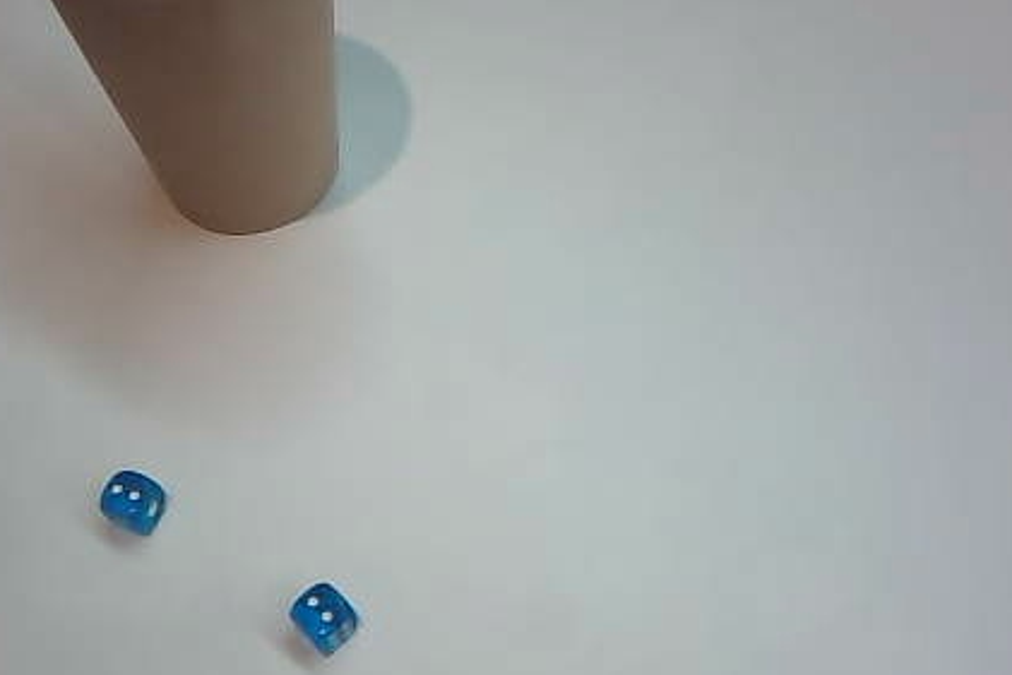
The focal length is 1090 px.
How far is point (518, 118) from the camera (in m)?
0.322
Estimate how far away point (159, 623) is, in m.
0.256
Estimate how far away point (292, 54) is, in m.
0.257
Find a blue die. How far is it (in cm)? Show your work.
Pixel: (323, 613)
Edges: (301, 594), (347, 640)
Size in pixels = sqrt((347 - 301)**2 + (640 - 594)**2) = 65 px
Physical size ~ 1.4 cm
Depth = focal length * physical size / size in pixels = 1090 * 1.4 / 65 = 23.5 cm
